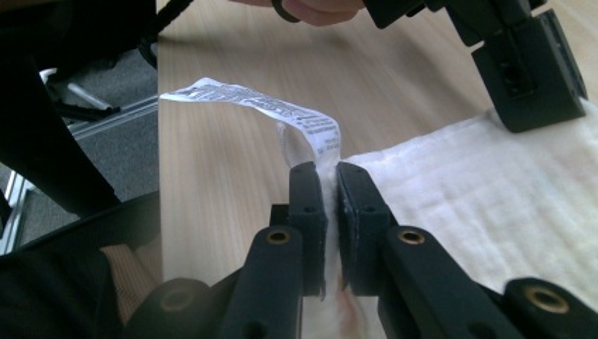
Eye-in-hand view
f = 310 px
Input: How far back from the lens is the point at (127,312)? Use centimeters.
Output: Somewhere near 21.3 cm.
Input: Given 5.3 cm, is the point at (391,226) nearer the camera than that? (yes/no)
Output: No.
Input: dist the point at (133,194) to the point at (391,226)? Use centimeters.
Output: Around 108.8 cm.
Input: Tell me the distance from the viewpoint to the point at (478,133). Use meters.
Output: About 0.151 m.
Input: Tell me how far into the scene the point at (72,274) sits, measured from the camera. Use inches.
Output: I'd say 9.0 in.
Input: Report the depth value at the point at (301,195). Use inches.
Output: 3.3 in, roughly.
